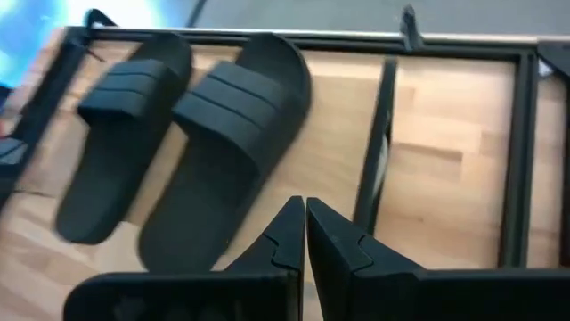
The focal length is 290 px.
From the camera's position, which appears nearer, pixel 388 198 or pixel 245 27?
pixel 388 198

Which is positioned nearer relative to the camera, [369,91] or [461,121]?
[369,91]

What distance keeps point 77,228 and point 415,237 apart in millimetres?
381

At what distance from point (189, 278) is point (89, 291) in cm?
1.2

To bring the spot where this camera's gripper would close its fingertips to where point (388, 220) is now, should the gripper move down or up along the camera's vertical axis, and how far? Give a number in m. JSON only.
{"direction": "down", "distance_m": 0.059}

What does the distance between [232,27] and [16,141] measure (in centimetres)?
140.3

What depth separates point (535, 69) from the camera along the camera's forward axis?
362 mm

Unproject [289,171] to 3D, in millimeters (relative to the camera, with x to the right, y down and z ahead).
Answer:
(5, 11, 271)

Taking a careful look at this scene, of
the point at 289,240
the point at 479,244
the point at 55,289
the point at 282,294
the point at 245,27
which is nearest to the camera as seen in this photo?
the point at 282,294

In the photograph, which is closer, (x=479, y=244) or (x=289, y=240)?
(x=289, y=240)

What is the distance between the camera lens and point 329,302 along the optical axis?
0.251 feet

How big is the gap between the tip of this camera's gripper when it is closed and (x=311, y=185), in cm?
15.3

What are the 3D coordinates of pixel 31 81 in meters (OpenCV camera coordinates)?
(-0.622, -0.193, 0.706)

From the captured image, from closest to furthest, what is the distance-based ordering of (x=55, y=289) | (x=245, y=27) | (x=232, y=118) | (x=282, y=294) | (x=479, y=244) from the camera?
(x=282, y=294) → (x=232, y=118) → (x=479, y=244) → (x=55, y=289) → (x=245, y=27)

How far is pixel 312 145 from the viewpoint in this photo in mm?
273

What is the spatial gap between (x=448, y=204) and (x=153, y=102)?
36.4cm

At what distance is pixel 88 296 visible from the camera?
34 mm

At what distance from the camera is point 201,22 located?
185.6 centimetres

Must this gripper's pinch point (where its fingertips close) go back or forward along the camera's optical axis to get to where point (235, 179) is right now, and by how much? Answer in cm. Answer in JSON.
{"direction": "forward", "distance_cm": 16.5}

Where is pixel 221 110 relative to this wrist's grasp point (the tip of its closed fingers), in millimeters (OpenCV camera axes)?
(-67, -63, 150)

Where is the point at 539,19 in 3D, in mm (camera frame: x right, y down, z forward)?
(1117, -617, 1260)

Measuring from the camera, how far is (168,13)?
6.537ft

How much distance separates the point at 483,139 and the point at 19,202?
835 mm

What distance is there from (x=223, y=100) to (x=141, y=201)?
5.87 inches

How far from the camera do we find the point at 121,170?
306 millimetres

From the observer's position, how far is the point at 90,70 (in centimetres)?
65.8

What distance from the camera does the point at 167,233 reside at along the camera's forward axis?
10.90 inches
